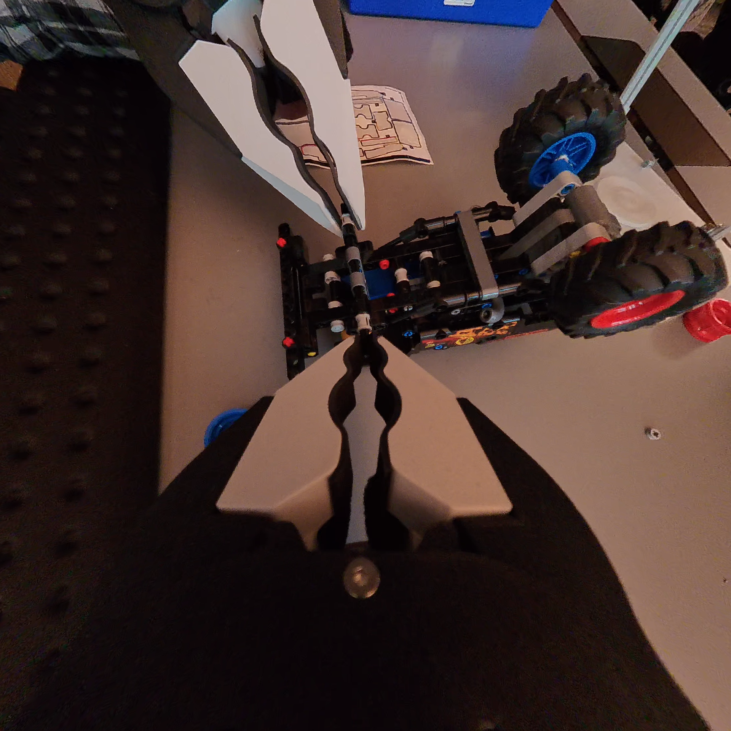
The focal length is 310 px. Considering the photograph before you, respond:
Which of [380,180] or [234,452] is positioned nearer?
[234,452]

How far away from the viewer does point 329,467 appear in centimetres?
7.2

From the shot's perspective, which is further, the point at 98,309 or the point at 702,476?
the point at 702,476

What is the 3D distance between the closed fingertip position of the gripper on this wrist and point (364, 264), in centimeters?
5.4

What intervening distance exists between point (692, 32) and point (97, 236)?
2920mm

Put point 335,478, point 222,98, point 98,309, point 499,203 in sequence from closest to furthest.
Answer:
point 335,478 → point 222,98 → point 98,309 → point 499,203

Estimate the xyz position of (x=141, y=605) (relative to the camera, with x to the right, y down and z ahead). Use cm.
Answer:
(-3.6, 3.9, 4.9)

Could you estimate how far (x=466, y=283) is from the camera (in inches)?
6.26

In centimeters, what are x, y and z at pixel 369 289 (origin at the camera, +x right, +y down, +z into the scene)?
(0.3, -4.5, 18.1)

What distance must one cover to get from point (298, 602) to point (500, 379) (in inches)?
8.02

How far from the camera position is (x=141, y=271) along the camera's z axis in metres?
0.191

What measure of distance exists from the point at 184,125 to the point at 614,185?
398 millimetres

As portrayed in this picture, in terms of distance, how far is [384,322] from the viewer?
0.544 ft

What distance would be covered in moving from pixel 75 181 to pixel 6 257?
2.59 inches

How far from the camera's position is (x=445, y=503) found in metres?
0.065

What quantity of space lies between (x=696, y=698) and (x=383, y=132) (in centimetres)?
44.9

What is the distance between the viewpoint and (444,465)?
2.87 inches

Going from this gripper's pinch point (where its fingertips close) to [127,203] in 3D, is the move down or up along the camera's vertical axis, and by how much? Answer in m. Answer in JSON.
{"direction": "up", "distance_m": 0.091}

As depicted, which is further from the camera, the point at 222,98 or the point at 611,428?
the point at 611,428

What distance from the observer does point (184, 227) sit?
0.736 feet

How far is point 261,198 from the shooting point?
0.244 m

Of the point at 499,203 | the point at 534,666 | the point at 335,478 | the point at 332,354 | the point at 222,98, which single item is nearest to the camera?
the point at 534,666

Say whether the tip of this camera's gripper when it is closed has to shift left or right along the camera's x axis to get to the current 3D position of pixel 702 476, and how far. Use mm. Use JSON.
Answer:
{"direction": "right", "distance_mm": 234}

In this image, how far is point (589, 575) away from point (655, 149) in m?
0.521

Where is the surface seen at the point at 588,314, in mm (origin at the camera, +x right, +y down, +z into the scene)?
(90, -21, 124)

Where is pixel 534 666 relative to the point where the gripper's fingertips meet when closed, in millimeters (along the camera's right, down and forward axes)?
(22, 55, -112)

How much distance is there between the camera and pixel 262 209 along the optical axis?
9.47 inches
